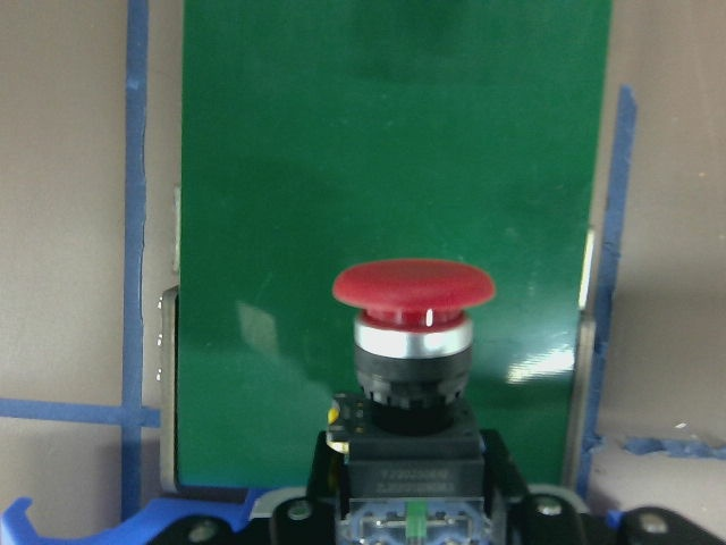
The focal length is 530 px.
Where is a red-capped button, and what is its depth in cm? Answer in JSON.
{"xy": [404, 294], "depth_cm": 13.0}
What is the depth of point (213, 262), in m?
0.194
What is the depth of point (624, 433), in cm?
28.1
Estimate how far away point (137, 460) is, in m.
0.277
